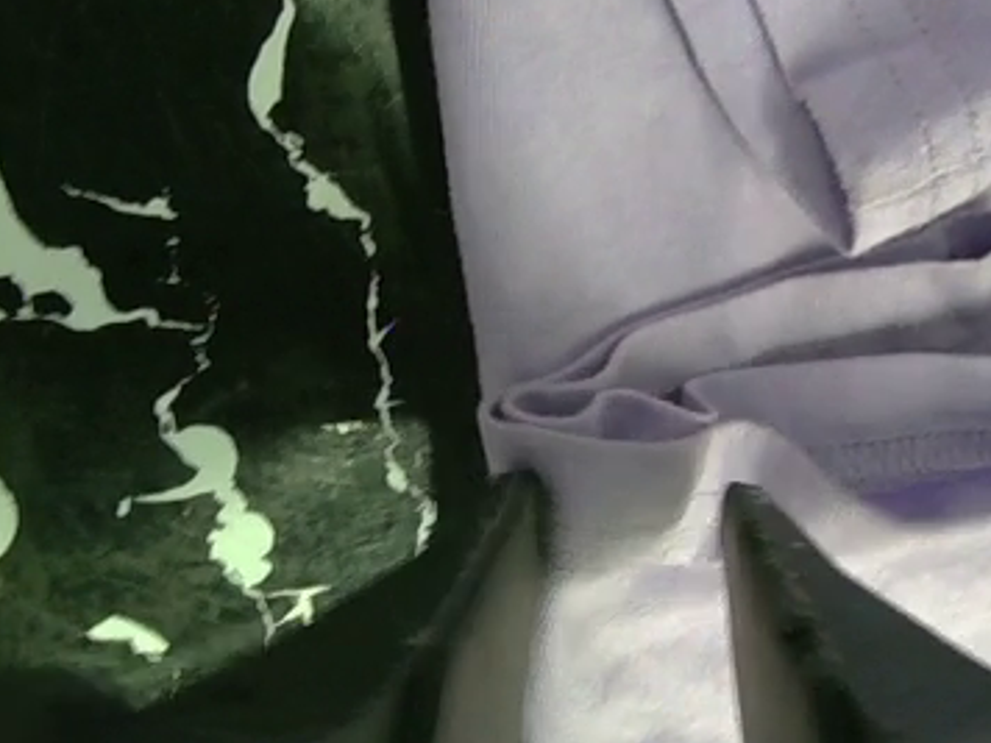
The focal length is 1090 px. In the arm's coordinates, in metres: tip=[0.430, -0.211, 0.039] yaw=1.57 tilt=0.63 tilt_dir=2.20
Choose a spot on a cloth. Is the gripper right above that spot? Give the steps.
Cloth: at (953, 76)
Going straight down, the gripper lands at: (617, 493)
Offset right in the image ≈ 0.045 m
Offset up in the image ≈ 0.055 m
Image right, in the arm's axes = (cos(yaw), sin(yaw)) = (cos(1.57), sin(1.57)) = (0.001, 1.000)
Image up, in the arm's axes = (-sin(yaw), cos(yaw)) = (-1.000, 0.001)
Move = offset right * image right + offset up * image up = 0.045 * (0.001, 1.000) + 0.055 * (-1.000, 0.001) = (-0.055, 0.045) m
Goal = tip + move = (0.430, -0.211) + (-0.055, 0.045) = (0.375, -0.166) m
Distance to move = sqrt((-0.055)^2 + 0.045^2) = 0.071 m
Lined up (within 0.02 m)? 0.071 >= 0.02, so no
